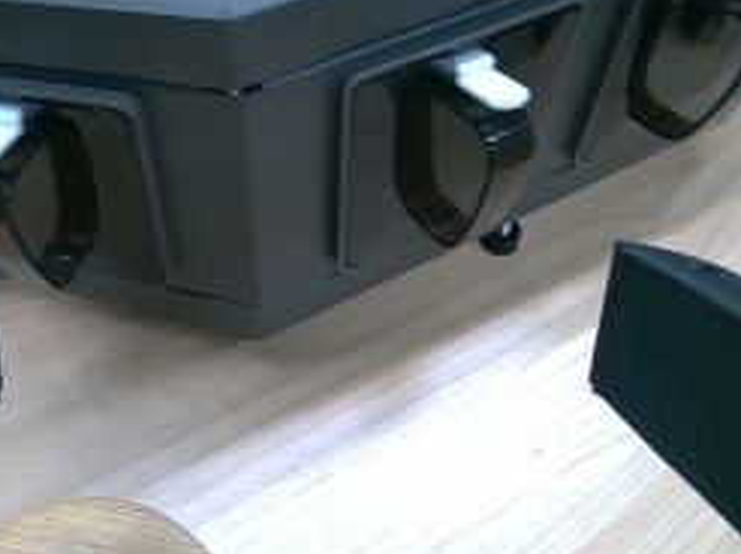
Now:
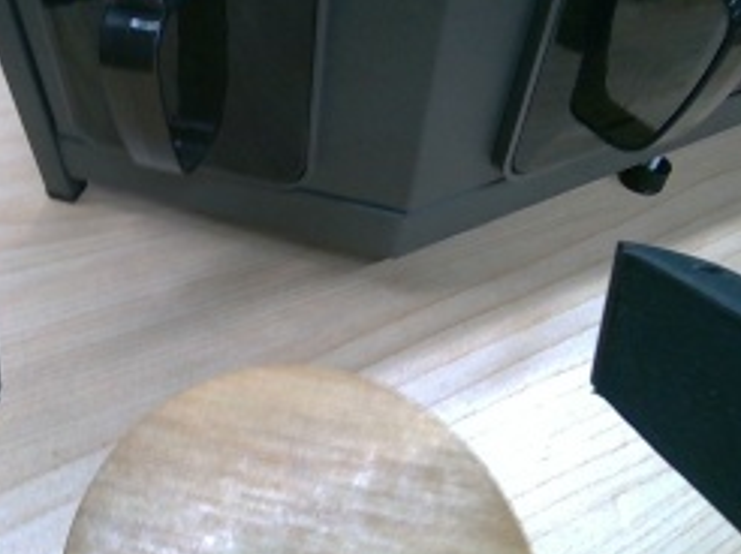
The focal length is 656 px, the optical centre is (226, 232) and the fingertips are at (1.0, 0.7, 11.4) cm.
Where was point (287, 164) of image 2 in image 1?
[150, 273]
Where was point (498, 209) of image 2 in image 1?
[350, 290]
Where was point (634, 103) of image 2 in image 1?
[453, 198]
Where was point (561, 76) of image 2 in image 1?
[384, 187]
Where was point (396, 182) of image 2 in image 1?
[244, 284]
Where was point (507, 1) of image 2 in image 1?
[309, 146]
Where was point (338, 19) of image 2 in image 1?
[164, 167]
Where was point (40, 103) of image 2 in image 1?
out of view
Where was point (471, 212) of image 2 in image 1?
[322, 297]
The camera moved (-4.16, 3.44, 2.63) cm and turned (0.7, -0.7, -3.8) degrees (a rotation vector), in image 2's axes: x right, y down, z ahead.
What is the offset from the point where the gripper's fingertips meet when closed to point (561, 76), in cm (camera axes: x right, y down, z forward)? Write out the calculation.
Match in image 1: (384, 187)
Lens distortion: small
Corrected for the turn = (384, 187) rotated by (-0.7, 0.7, 3.8) degrees = (395, 206)
Shift in x = 395 − 561 = -166 px
Pixels from centre = 395 − 226 = 169 px
Depth = (focal length × move right − pixels from centre × move ahead) ÷ shift = (656 × (-4.16) − 169 × 2.63) ÷ (-166) = (-2728.96 − 444.47) ÷ (-166) = -3173.43 ÷ (-166) = 19.1 cm
Right of the camera = (x − centre x) × depth ÷ focal length = (561 − 226) × 19.1 ÷ 656 = 9.8 cm
Down from the camera = (y − centre y) × depth ÷ focal length = (76 − 232) × 19.1 ÷ 656 = -4.5 cm
Offset = (right, down, depth) − fingertips = (9.8, -4.5, 19.1) − (1.0, 0.7, 11.4) = (8.8, -5.2, 7.7) cm
Between the fingers? no
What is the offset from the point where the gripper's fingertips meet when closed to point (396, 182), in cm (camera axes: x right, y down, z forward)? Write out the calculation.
Match in image 1: (244, 284)
Lens distortion: small
Corrected for the turn = (244, 284) rotated by (-0.7, 0.7, 3.8) degrees = (248, 293)
Shift in x = 248 − 396 = -148 px
Pixels from centre = 248 − 226 = 22 px
Depth = (focal length × move right − pixels from centre × move ahead) ÷ shift = (656 × (-4.16) − 22 × 2.63) ÷ (-148) = (-2728.96 − 57.86) ÷ (-148) = -2786.82 ÷ (-148) = 18.8 cm
Right of the camera = (x − centre x) × depth ÷ focal length = (396 − 226) × 18.8 ÷ 656 = 4.9 cm
Down from the camera = (y − centre y) × depth ÷ focal length = (182 − 232) × 18.8 ÷ 656 = -1.4 cm
Offset = (right, down, depth) − fingertips = (4.9, -1.4, 18.8) − (1.0, 0.7, 11.4) = (3.9, -2.1, 7.4) cm
Between the fingers? no
